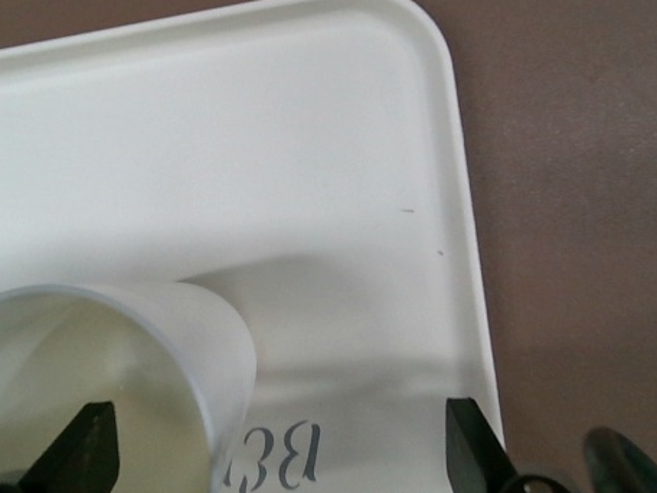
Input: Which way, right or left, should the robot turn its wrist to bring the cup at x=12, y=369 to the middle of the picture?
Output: left
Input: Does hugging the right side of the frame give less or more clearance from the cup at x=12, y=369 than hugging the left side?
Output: more
